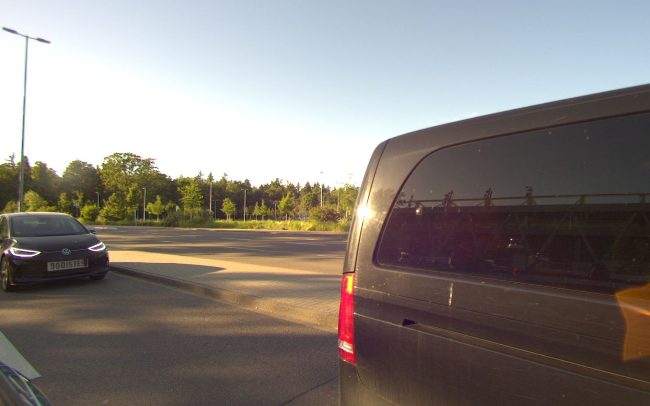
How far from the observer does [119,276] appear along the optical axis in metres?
9.34

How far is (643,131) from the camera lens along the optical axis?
102cm

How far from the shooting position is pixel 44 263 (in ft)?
25.1

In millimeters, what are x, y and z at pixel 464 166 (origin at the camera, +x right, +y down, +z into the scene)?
(546, -140, 1464)

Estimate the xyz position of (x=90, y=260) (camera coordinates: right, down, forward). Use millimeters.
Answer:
(-4993, 1195, 8127)

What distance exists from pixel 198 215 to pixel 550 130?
4895 cm

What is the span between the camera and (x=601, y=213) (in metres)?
1.12

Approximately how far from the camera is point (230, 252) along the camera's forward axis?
14.9 m

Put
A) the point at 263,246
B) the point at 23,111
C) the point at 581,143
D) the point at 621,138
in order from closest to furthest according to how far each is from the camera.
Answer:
the point at 621,138
the point at 581,143
the point at 263,246
the point at 23,111

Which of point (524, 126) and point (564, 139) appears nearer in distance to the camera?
point (564, 139)

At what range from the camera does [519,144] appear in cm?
125

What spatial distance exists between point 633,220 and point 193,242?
2195 cm

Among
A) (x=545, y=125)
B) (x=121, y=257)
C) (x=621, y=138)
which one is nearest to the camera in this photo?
(x=621, y=138)

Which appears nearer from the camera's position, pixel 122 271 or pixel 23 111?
pixel 122 271

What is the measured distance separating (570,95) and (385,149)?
27.3 inches

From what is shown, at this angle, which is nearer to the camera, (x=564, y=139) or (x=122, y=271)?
(x=564, y=139)

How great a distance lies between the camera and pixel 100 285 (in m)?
8.10

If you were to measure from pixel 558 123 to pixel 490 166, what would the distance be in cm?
23

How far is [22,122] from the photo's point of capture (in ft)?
77.0

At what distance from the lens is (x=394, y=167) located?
1.60 meters

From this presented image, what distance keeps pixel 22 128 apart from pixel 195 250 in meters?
15.9

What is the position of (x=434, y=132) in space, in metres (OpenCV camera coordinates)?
(0.43, -0.27, 1.49)

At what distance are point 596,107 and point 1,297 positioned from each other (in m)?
9.18
